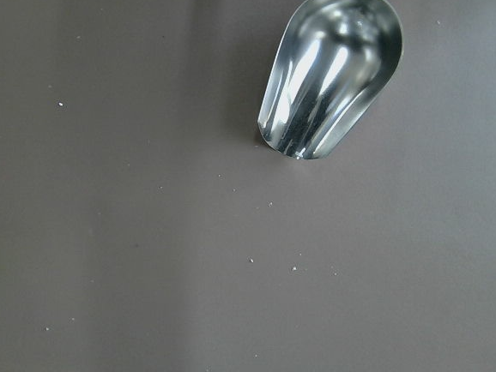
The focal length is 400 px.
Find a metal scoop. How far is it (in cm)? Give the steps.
Location: (341, 46)
Edge pixels: (283, 35), (390, 76)
Apparent span = √((390 - 283)² + (76 - 35)²) = 115 px
Physical span ≈ 9.5 cm
Distance from the camera = focal length · physical span / apparent span = 400 · 9.5 / 115 = 33.0 cm
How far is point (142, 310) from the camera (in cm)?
36.4
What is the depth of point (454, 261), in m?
0.366
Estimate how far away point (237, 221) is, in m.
0.365
